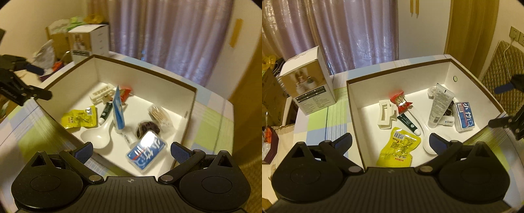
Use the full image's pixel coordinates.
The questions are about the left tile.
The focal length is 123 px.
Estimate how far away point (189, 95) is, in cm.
29.2
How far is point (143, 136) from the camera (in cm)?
26.7
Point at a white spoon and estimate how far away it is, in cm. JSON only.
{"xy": [98, 134], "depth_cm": 30.0}
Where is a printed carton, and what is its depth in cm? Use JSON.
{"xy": [89, 43], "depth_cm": 40.3}
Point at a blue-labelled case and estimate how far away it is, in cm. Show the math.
Pixel: (146, 153)
Edges: (133, 165), (158, 136)
Span in the image = √((158 - 133)² + (165 - 136)²) = 38 px
Physical span ≈ 8.2 cm
Depth = focal length · physical span / span in the image = 123 · 8.2 / 38 = 26.5 cm
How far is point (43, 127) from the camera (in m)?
0.321
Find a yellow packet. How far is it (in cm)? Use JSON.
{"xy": [78, 118], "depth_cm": 32.6}
